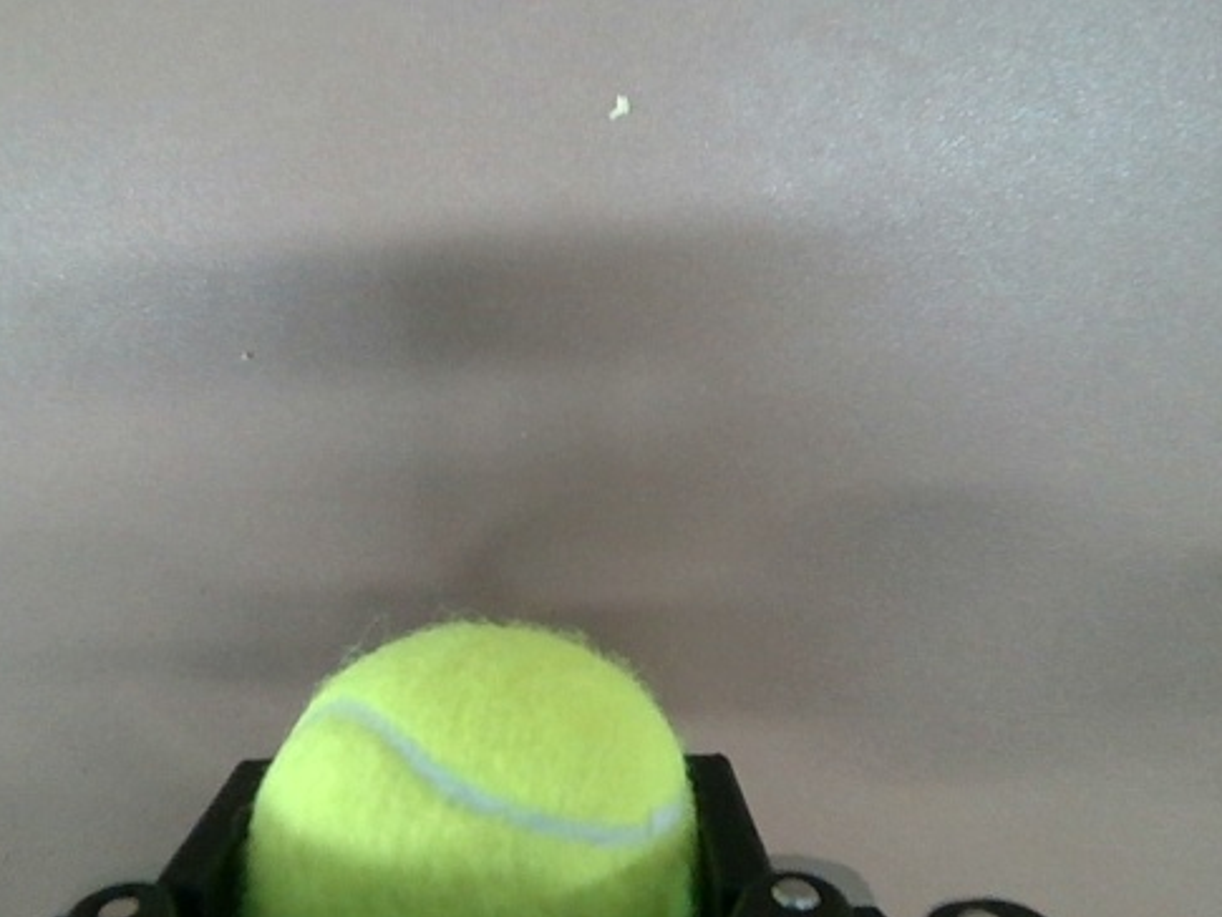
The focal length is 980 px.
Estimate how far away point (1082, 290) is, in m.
0.198
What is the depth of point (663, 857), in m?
0.119
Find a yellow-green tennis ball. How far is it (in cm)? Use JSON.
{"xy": [472, 845], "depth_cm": 11.3}
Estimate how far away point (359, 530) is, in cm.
24.3
